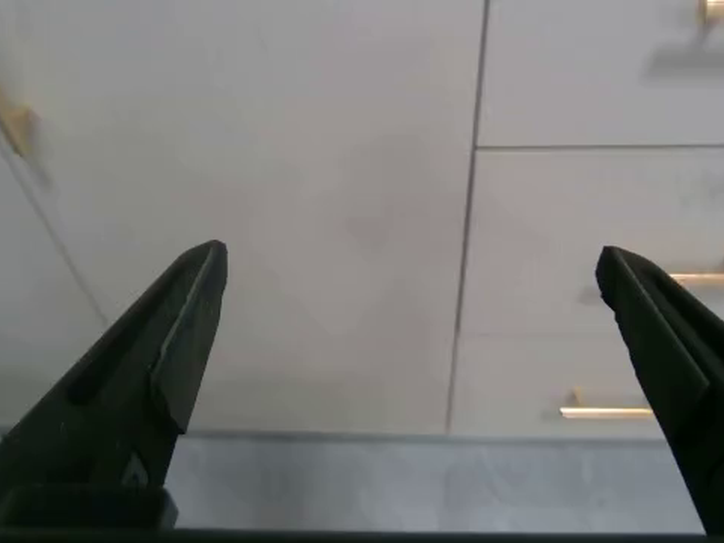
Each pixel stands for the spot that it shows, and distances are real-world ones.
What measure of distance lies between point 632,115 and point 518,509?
552mm

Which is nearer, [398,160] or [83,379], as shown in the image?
[83,379]

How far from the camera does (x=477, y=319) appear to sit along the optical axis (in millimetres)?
602

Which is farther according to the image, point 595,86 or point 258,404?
point 258,404

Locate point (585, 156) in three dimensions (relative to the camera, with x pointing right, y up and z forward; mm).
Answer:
(199, 102, 428)

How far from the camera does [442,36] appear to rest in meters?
0.35

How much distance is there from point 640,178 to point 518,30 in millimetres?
194

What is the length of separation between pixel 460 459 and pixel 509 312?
0.864 ft

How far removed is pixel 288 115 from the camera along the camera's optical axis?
406 millimetres

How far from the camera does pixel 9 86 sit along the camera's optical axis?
403 millimetres

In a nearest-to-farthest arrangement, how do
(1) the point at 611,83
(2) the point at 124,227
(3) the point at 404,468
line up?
(1) the point at 611,83 → (2) the point at 124,227 → (3) the point at 404,468

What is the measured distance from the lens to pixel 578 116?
400 mm

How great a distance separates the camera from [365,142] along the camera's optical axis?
42.2 centimetres

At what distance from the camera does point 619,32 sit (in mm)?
350

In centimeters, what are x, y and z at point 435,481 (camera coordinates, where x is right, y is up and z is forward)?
(10.6, -30.2, 70.3)

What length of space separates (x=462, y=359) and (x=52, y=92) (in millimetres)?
537

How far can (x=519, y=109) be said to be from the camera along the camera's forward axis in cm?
39.5

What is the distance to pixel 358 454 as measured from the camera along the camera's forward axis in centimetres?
73.3

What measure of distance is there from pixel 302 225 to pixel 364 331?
18.4 cm

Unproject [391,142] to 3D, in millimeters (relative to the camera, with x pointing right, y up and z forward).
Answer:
(26, 110, 421)

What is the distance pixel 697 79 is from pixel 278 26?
12.81 inches

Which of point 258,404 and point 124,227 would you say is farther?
point 258,404

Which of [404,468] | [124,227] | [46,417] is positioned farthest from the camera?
[404,468]
